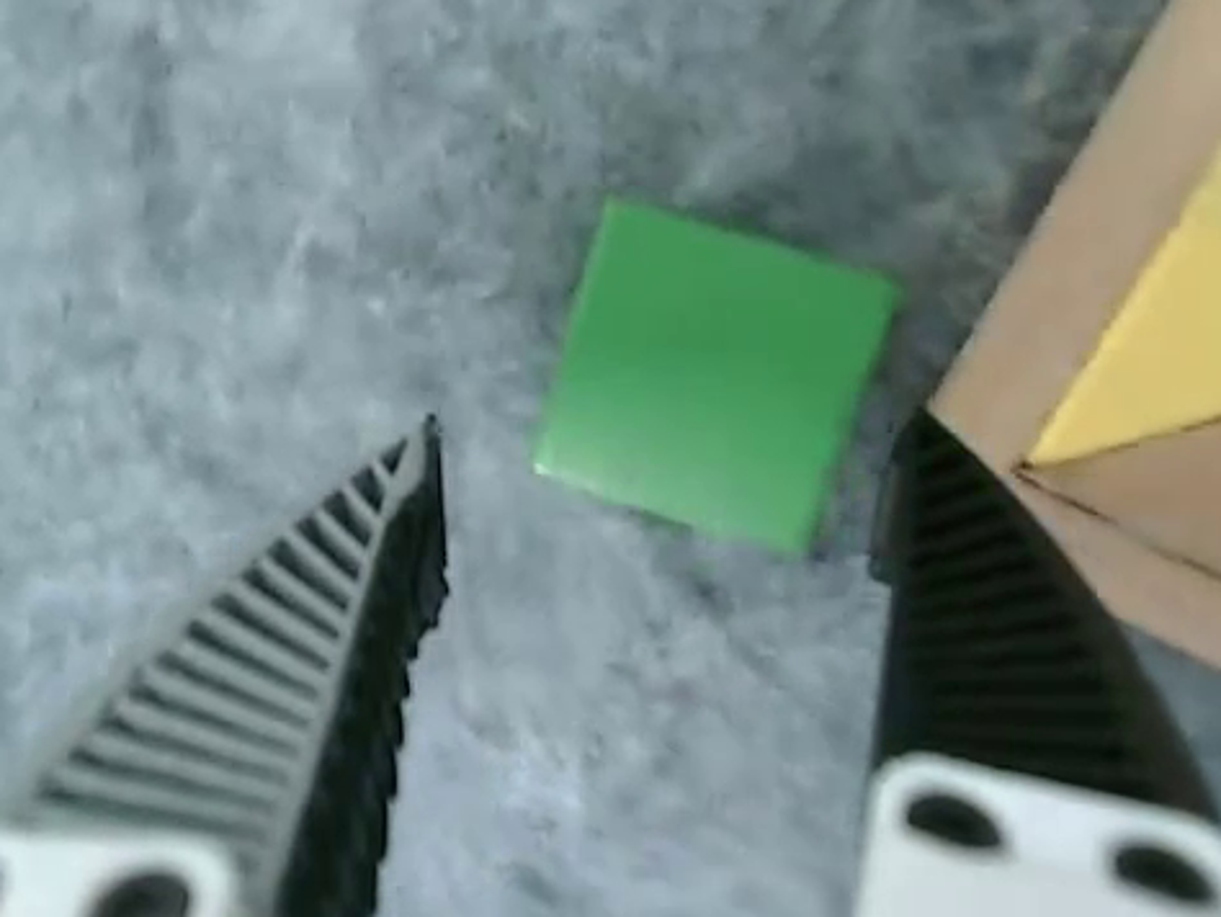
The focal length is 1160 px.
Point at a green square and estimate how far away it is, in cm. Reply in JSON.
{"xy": [714, 374], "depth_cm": 13.7}
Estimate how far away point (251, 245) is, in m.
0.15
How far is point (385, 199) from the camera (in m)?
0.15
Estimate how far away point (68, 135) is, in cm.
14.8
